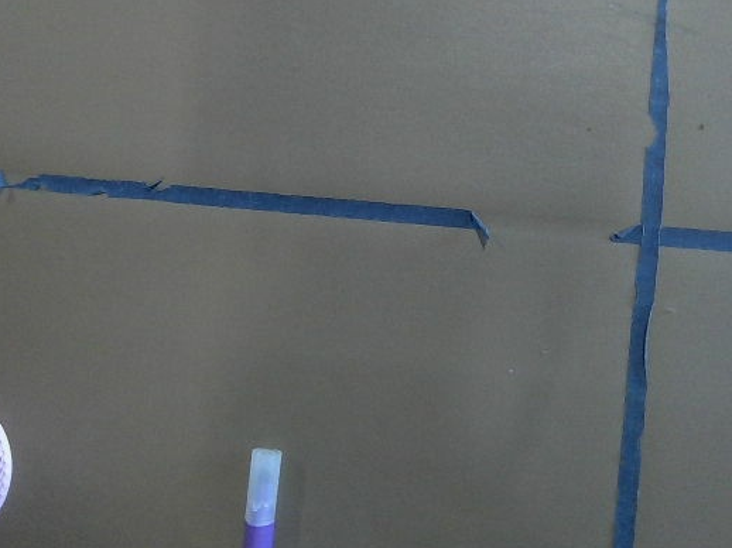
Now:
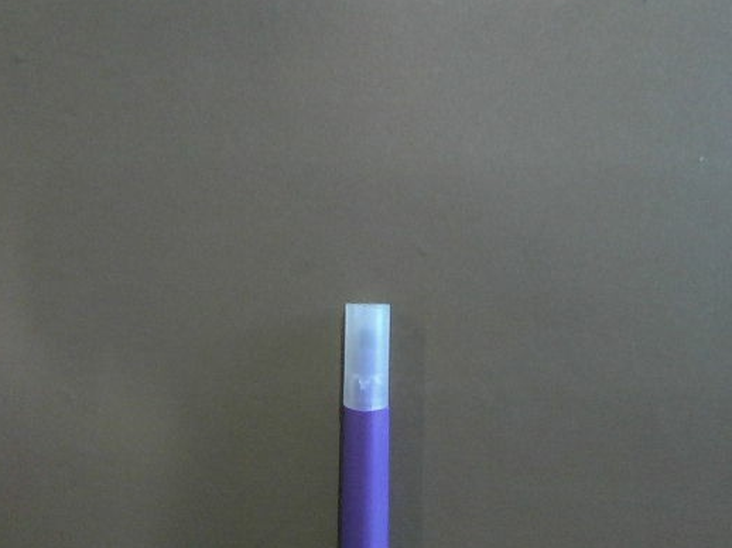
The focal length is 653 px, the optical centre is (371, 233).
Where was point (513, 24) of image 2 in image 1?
[387, 260]
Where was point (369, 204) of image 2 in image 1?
[277, 378]
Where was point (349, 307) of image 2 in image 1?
[255, 452]
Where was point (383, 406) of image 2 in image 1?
[270, 522]
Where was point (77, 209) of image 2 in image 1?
[91, 363]
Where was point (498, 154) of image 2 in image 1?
[367, 352]
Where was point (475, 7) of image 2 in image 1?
[362, 246]
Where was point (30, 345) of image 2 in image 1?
[57, 449]
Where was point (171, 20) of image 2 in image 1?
[159, 240]
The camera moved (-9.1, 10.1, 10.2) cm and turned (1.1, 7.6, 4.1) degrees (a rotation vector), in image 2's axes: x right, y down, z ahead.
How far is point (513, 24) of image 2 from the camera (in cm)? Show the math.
Same point in image 1: (387, 260)
Lens distortion: small
Without the rotation = (387, 260) rotated by (-1.1, -7.6, -4.1) degrees = (303, 275)
Parallax in y = 275 − 24 = 251 px
Pixels from centre = 275 − 233 = 42 px
Depth = (focal length × move down − pixels from centre × move ahead) ÷ parallax = (653 × 10.1 − 42 × 10.2) ÷ 251 = (6595.3 − 428.4) ÷ 251 = 6166.9 ÷ 251 = 24.6 cm
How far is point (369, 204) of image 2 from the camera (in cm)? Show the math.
Same point in image 1: (277, 378)
Lens distortion: small
Without the rotation = (277, 378) rotated by (-1.1, -7.6, -4.1) degrees = (197, 405)
Parallax in y = 405 − 204 = 201 px
Pixels from centre = 405 − 233 = 172 px
Depth = (focal length × move down − pixels from centre × move ahead) ÷ parallax = (653 × 10.1 − 172 × 10.2) ÷ 201 = (6595.3 − 1754.4) ÷ 201 = 4840.9 ÷ 201 = 24.1 cm
